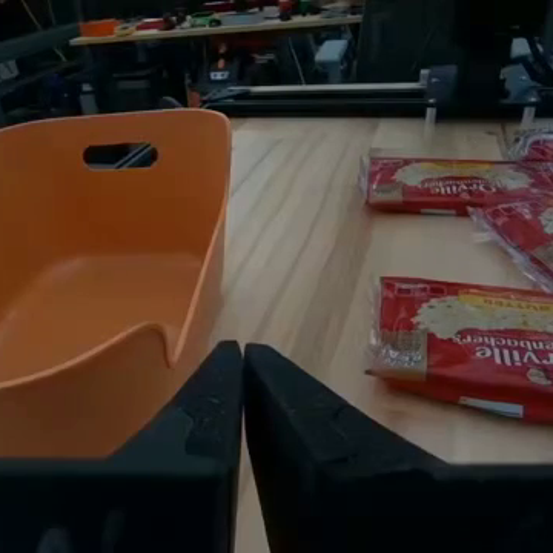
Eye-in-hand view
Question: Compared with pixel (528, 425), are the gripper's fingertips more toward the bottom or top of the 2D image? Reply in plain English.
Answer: The gripper's fingertips are nearer the top of the 2D image than pixel (528, 425).

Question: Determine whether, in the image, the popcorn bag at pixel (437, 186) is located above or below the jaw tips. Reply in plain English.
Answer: The popcorn bag at pixel (437, 186) appears above the jaw tips in the image.

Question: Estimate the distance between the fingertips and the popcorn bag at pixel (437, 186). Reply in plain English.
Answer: The popcorn bag at pixel (437, 186) sits 40.2 cm from the gripper's fingertips.

